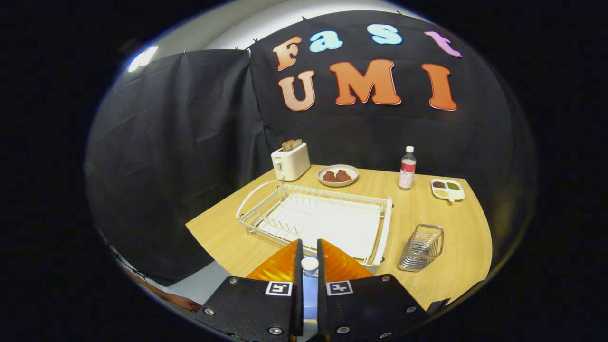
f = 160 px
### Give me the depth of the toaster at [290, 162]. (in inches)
approx. 27.4 inches

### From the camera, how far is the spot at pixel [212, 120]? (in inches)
approx. 31.3 inches

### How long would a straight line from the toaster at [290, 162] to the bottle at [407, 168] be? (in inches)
approx. 19.4 inches

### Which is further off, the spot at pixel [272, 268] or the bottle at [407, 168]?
the bottle at [407, 168]

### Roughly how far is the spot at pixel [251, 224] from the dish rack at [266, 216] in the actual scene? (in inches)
approx. 2.4 inches

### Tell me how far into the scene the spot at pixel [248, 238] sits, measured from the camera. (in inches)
approx. 16.5 inches

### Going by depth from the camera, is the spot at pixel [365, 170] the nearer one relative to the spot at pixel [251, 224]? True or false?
false

